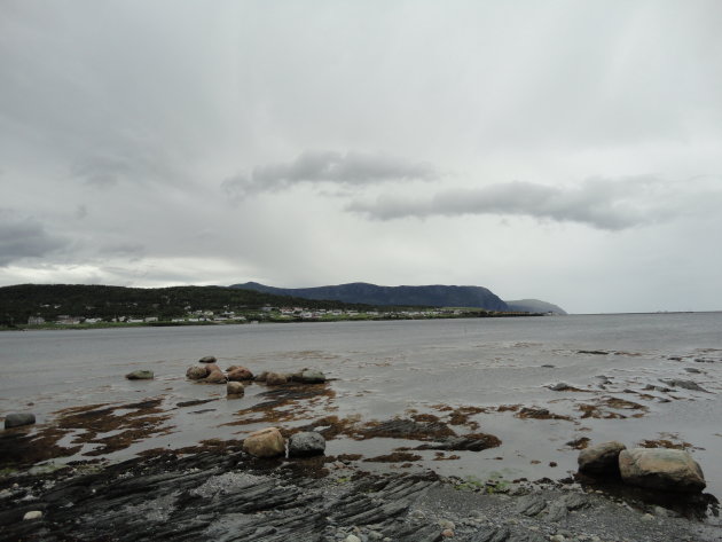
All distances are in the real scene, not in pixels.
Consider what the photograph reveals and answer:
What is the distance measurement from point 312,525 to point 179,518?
12.1 ft

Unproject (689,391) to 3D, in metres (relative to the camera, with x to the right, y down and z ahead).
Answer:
(22.65, 8.30, 28.64)

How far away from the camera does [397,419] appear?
882 inches

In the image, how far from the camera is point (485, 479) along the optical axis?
1402 cm

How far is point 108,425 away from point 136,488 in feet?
38.9

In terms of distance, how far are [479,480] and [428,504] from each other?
282 centimetres

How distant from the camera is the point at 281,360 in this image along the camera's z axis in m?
58.2

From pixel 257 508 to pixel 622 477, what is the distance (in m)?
11.5

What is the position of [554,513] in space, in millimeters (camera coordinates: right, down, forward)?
(5221, 6569, 11227)

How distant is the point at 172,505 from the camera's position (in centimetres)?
1197

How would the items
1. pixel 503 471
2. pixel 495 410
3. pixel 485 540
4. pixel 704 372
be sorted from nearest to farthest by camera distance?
pixel 485 540 → pixel 503 471 → pixel 495 410 → pixel 704 372

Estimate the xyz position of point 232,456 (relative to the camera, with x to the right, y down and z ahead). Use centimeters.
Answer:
(-515, 742, 1659)

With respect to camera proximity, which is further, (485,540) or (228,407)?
(228,407)

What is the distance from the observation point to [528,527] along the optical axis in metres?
10.4

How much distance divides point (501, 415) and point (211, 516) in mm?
17027

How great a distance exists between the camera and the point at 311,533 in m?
10.2

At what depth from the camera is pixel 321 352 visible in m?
70.1

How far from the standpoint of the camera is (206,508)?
1177 cm

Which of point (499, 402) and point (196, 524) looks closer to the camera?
point (196, 524)

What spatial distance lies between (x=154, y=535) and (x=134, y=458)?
7670 mm

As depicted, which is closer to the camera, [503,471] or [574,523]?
[574,523]

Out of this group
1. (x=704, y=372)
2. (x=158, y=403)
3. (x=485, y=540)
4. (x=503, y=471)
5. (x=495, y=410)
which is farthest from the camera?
(x=704, y=372)

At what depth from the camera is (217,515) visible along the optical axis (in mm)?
11367
